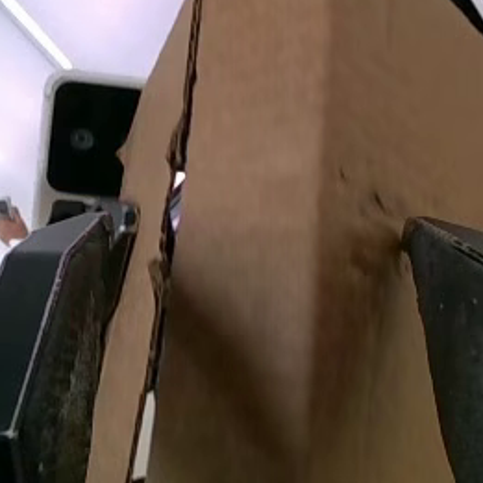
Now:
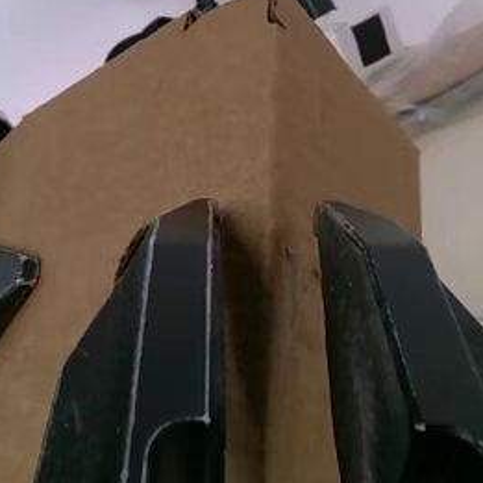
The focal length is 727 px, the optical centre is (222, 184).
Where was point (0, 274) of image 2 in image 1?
moved
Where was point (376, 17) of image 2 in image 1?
out of view
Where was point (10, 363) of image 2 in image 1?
moved
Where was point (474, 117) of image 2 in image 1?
out of view
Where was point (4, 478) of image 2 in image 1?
hidden
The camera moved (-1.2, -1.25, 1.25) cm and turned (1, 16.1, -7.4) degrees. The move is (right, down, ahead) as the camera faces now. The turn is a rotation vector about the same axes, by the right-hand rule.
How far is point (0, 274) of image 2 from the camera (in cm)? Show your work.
In image 1: it moved, so can't triangulate
Depth ≈ 15.1 cm
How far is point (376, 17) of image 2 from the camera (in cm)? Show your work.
In image 1: out of view, so can't triangulate
Depth ≈ 73.6 cm
